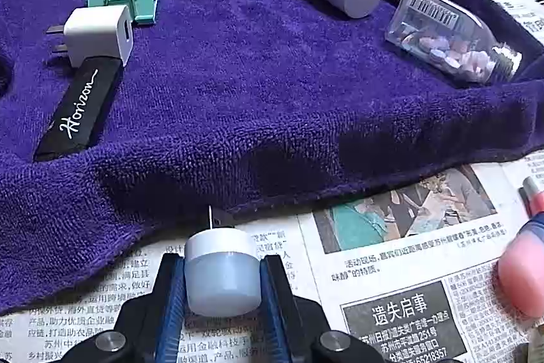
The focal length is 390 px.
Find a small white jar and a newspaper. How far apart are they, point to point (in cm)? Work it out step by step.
Small white jar: pixel (221, 278), depth ≈ 10.7 cm
Newspaper: pixel (406, 324), depth ≈ 11.7 cm
Gap in the image plane ≈ 6.8 cm
Depth gap = 11.7 - 10.7 = 1.0 cm
Total distance = √(gap in the image plane² + depth gap²) = √(6.8² + 1.0²) = 6.9 cm
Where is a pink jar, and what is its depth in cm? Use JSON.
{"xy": [537, 264], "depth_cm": 11.0}
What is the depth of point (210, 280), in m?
0.11
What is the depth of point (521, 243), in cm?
11.7
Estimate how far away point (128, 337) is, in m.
0.08
